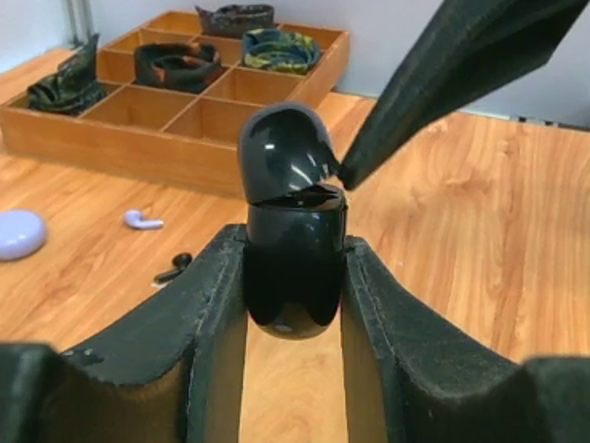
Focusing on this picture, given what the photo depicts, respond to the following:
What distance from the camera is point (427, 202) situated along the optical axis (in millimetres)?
547

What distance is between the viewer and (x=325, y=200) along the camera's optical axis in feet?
0.42

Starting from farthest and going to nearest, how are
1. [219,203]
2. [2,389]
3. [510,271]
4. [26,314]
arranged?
1. [219,203]
2. [510,271]
3. [26,314]
4. [2,389]

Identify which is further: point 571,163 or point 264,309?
point 571,163

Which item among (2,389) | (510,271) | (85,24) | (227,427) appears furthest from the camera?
(85,24)

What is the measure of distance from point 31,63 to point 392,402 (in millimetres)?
870

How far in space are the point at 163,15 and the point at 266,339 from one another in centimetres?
57.7

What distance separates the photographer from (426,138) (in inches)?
25.45

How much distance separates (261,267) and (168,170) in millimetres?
452

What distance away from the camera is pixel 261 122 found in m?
0.13

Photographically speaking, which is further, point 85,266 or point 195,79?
point 195,79

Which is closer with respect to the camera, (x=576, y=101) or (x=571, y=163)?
(x=571, y=163)

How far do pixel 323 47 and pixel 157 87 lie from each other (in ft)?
0.85

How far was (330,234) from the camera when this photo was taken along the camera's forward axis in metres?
0.12

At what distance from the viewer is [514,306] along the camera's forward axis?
0.44m

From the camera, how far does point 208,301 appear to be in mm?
98

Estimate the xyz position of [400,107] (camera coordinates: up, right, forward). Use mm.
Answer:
(24, 22, 131)

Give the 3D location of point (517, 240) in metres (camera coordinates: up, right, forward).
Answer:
(-0.015, 0.178, 0.503)

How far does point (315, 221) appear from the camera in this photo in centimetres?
12.0

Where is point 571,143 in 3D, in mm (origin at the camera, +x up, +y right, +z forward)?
(81, 287, 639)

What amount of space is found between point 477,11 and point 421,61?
1.5 centimetres

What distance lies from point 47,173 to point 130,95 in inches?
4.51

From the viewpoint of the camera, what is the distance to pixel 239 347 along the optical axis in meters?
0.12
